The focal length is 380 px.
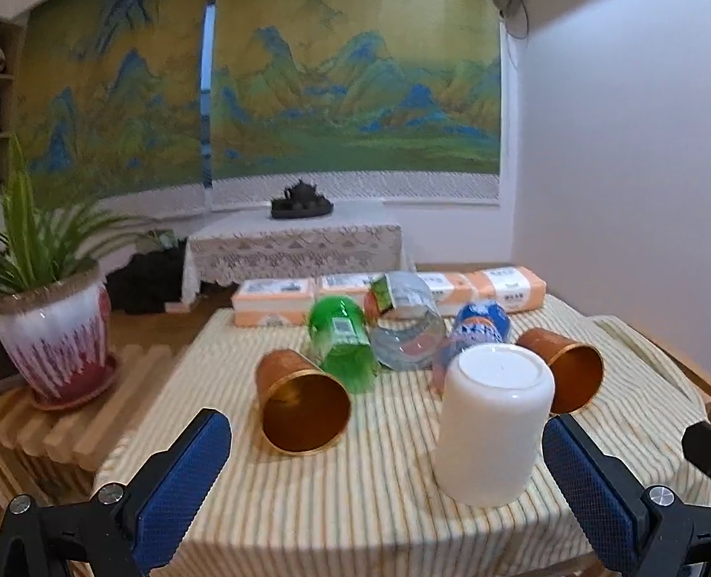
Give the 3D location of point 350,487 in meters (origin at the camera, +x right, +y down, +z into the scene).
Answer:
(-0.005, 0.142, 0.245)

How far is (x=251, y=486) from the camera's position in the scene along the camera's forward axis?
244 mm

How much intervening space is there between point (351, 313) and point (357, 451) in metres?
0.16

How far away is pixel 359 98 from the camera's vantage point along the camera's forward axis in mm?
1675

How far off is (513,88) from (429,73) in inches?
17.93

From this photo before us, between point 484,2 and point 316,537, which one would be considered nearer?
point 316,537

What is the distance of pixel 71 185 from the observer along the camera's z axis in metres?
1.69

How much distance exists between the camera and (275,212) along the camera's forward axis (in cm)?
138.9

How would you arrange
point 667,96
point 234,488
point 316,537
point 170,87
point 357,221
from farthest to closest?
point 170,87, point 357,221, point 667,96, point 234,488, point 316,537

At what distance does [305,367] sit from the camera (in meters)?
0.28

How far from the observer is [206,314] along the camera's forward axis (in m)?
1.38

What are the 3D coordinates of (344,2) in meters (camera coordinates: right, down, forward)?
(-0.091, -1.426, 1.501)

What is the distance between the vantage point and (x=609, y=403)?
29.4 centimetres

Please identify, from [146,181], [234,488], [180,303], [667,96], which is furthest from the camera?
[146,181]

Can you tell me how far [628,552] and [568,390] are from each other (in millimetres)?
313

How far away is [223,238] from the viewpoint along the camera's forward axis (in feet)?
3.85

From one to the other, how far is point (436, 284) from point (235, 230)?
90.5 centimetres

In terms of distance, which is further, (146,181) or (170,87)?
(146,181)

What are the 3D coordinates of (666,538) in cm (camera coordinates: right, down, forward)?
(5.9, 4.8, 4.2)

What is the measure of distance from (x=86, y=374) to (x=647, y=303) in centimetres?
134.4

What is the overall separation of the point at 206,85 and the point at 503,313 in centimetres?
183.5

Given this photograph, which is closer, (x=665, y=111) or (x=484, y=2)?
(x=665, y=111)

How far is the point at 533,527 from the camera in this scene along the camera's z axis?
0.657 ft
